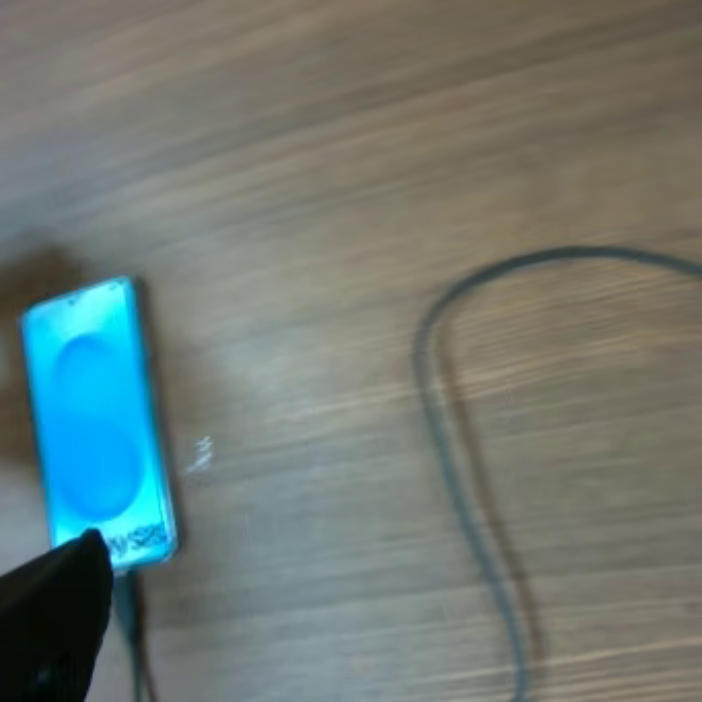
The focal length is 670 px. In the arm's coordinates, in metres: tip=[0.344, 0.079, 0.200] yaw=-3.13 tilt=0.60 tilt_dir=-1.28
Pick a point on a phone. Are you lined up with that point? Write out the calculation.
Phone: at (81, 330)
Spot straight below the gripper: (522, 475)
Gap right in the picture ~ -0.227 m
Gap up in the picture ~ 0.069 m
Picture right, in the arm's axes = (cos(yaw), sin(yaw)) = (cos(-3.13), sin(-3.13)) = (-1.000, -0.012)
Picture up, in the arm's axes = (-sin(yaw), cos(yaw)) = (0.012, -1.000)
Move = gap right * picture right + gap up * picture up = -0.227 * (-1.000, -0.012) + 0.069 * (0.012, -1.000) = (0.228, -0.066) m
Goal = tip + move = (0.344, 0.079) + (0.228, -0.066) = (0.572, 0.013) m
Length of the move = sqrt(0.228**2 + (-0.066)**2) = 0.237 m
Lined up (within 0.02 m)? 0.237 >= 0.02, so no
